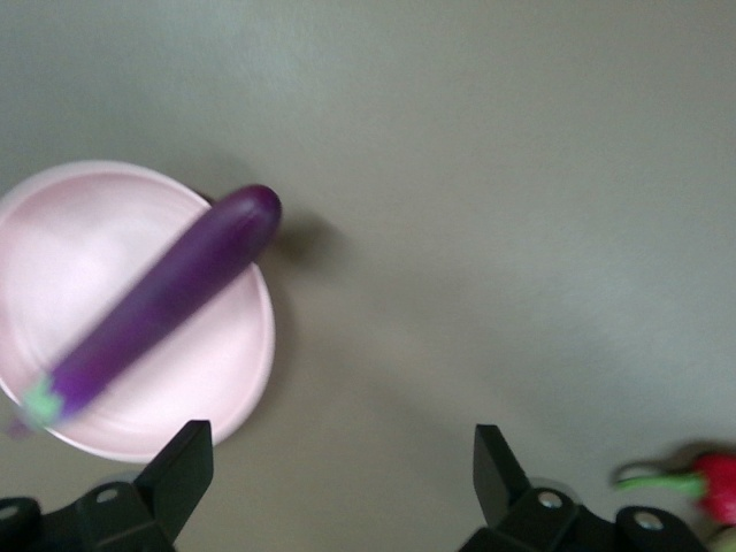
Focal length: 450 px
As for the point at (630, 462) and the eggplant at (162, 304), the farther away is the point at (630, 462).
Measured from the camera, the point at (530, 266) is 29.0 cm away.
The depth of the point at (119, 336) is 26.0 cm.
